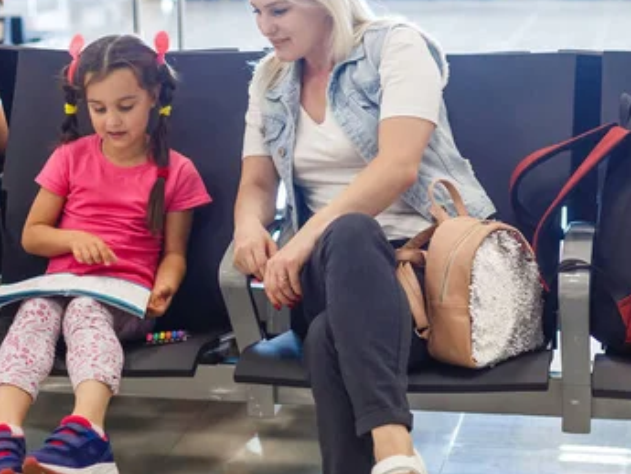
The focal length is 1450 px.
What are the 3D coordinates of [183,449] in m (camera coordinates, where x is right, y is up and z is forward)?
(-0.28, -0.45, 3.05)

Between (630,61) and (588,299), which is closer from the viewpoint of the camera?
(588,299)

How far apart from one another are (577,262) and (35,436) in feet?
4.31

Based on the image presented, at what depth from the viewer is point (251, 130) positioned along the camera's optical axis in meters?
2.71

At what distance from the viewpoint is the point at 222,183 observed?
2929 millimetres

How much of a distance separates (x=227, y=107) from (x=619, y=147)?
0.84 meters

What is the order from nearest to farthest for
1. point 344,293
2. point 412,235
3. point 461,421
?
point 344,293 → point 412,235 → point 461,421

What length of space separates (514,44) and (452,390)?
28.6 feet

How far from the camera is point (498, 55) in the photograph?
9.35 ft

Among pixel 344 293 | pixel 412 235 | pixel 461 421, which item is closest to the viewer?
pixel 344 293

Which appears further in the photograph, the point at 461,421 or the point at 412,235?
the point at 461,421

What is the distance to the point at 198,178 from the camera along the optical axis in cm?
287

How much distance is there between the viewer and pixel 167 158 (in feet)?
9.32

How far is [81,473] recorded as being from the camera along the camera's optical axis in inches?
89.8

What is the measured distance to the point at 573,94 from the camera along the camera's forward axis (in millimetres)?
2795

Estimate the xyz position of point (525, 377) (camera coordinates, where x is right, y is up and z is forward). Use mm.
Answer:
(334, -224, 2311)

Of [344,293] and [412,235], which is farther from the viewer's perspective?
[412,235]

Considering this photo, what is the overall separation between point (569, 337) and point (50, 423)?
1.33 m

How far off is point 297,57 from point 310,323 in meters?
0.48

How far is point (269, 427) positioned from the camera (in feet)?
10.4

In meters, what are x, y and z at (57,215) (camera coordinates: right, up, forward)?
(-0.51, 0.04, 2.86)

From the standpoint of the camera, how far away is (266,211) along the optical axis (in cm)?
271

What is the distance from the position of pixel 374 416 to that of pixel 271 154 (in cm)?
74
